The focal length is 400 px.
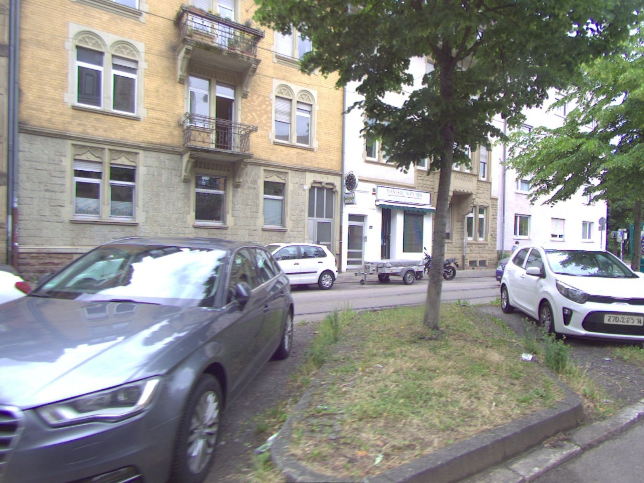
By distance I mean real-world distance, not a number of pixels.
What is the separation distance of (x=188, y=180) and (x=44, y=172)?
4.27 meters

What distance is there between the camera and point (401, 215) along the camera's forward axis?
20.2 m

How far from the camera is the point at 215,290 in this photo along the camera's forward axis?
9.84 ft

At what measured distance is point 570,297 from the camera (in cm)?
592

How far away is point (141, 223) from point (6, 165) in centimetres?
389

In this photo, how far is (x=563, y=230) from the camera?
29.4 metres

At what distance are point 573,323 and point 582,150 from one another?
512cm

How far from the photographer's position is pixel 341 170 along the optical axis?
59.7 ft

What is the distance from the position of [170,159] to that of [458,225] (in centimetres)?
1594

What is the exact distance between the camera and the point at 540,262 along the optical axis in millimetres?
6792

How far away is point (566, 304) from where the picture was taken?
5.83 m

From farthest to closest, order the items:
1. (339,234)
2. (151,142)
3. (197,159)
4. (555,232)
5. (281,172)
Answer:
(555,232)
(339,234)
(281,172)
(197,159)
(151,142)

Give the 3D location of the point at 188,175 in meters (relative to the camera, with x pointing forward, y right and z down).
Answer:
(14.44, -4.82, -2.30)

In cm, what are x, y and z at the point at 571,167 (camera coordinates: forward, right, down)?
(986, 624, -179)

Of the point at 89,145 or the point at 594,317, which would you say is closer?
the point at 594,317

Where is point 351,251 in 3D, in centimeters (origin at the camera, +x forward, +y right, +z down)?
(2005, 151, 47)

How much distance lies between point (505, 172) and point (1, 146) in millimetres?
25120

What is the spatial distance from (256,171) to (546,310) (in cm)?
1207

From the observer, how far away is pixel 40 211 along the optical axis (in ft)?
39.6

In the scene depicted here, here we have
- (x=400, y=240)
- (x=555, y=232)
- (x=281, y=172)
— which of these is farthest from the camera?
(x=555, y=232)

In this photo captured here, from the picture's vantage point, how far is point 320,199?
17.9 meters

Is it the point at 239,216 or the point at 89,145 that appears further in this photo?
the point at 239,216

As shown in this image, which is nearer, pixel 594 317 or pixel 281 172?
pixel 594 317
